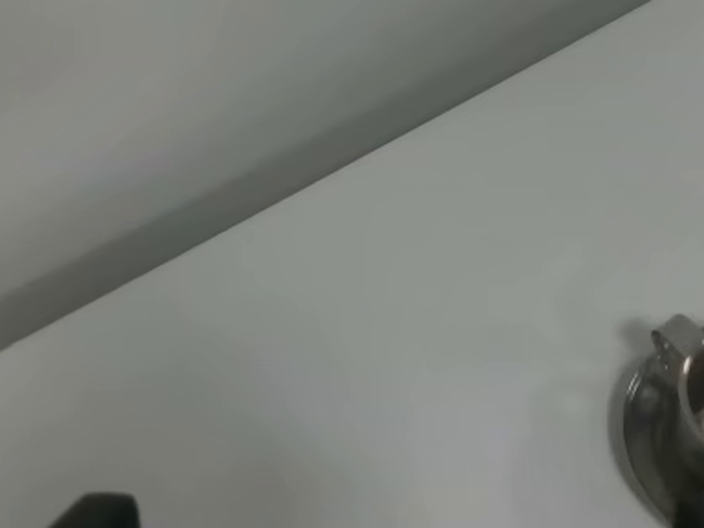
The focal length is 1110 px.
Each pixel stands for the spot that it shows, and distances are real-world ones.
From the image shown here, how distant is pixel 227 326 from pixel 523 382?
119 mm

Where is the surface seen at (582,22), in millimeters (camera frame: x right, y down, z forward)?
(127, -133, 610)

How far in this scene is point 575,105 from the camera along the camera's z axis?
510 mm

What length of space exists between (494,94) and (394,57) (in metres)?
0.056

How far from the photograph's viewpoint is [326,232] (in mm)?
469

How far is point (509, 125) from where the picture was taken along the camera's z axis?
19.80 inches

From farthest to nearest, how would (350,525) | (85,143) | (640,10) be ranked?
1. (640,10)
2. (85,143)
3. (350,525)

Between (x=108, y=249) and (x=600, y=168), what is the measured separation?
0.227m

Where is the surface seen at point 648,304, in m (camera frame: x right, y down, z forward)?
(0.120, 0.016, 0.447)

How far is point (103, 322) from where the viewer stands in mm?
444

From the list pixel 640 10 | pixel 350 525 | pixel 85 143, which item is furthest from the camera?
pixel 640 10

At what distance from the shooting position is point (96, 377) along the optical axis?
0.430 metres

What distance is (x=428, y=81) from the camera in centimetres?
56.8

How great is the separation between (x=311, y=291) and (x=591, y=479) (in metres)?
0.133

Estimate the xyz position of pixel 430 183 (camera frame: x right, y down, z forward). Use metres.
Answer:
(0.034, -0.035, 0.484)

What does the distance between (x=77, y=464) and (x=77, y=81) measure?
0.146 meters

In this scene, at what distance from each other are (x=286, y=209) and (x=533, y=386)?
131mm

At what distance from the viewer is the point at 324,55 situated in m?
0.508

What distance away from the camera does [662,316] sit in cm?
44.3

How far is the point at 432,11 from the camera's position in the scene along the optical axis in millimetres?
529

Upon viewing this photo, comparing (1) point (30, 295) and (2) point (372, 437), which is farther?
(1) point (30, 295)

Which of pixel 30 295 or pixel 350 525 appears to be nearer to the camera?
pixel 350 525
